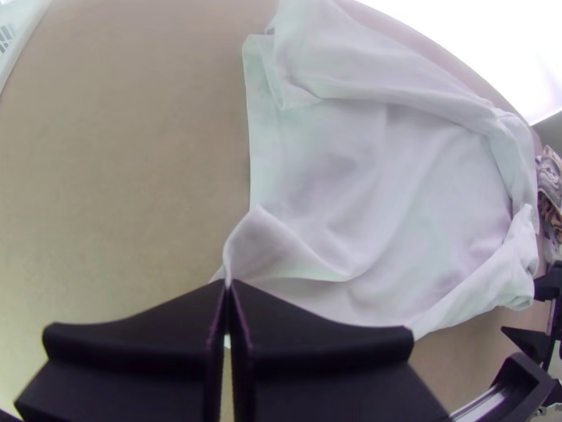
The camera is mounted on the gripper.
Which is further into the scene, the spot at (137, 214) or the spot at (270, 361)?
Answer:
the spot at (137, 214)
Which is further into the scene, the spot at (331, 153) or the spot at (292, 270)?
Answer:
the spot at (331, 153)
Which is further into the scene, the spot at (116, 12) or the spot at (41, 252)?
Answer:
the spot at (116, 12)
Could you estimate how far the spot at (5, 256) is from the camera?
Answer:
~13.1 cm
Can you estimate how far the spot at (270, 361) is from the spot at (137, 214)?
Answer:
~17.3 cm
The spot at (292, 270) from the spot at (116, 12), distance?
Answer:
~32.7 cm
